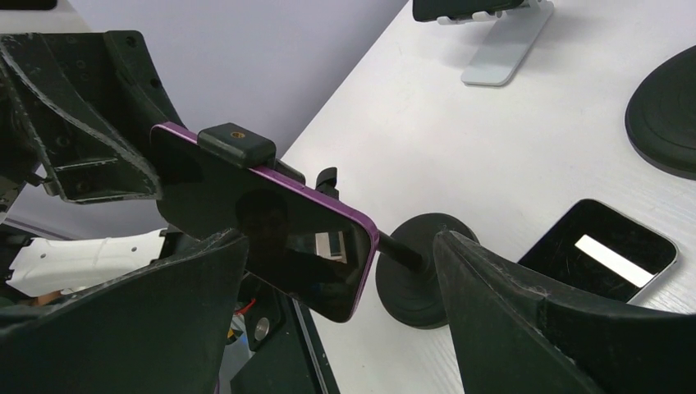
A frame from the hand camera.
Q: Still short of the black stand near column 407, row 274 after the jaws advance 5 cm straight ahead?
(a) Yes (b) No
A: a
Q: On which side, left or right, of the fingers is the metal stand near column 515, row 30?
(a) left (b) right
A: b
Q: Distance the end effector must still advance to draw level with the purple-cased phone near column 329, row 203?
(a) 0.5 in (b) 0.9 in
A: b
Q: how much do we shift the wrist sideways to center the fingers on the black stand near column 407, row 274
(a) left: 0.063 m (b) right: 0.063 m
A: b
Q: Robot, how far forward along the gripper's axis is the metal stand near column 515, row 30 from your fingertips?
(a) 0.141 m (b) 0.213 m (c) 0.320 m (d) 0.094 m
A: c
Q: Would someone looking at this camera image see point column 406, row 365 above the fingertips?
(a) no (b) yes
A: a
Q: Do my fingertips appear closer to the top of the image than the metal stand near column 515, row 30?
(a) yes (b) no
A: b
